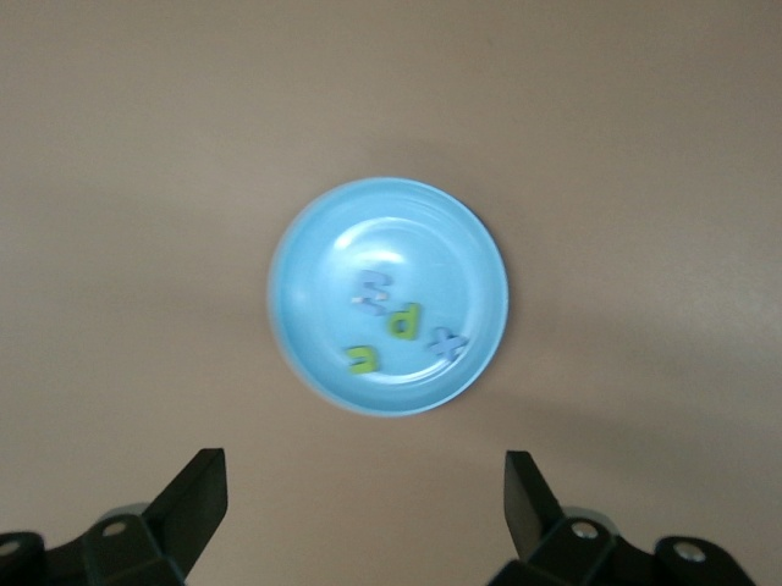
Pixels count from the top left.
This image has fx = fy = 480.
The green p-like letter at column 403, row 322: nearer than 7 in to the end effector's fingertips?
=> Nope.
